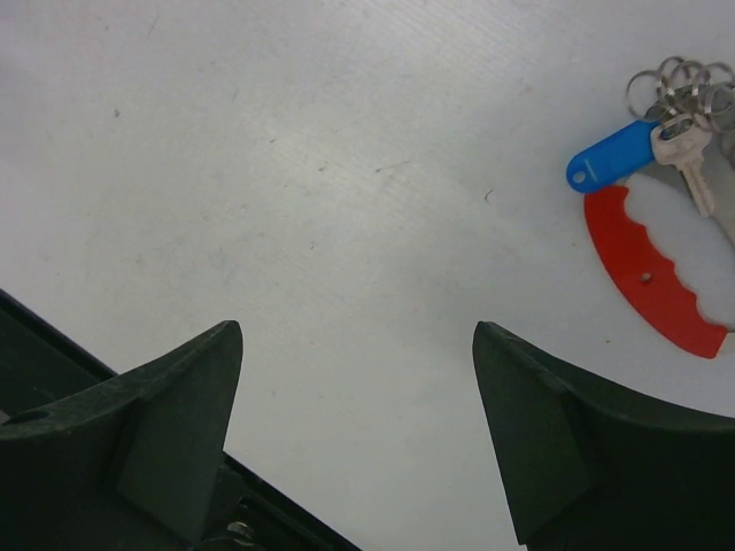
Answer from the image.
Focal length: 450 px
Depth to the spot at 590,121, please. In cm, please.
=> 22.8 centimeters.
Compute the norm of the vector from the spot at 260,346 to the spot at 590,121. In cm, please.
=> 26.4 centimeters.
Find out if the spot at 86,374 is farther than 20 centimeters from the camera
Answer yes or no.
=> Yes.
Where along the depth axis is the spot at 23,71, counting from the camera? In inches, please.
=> 12.6 inches.
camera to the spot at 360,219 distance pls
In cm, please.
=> 28.5 centimeters.
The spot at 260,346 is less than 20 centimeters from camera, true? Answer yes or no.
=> No.
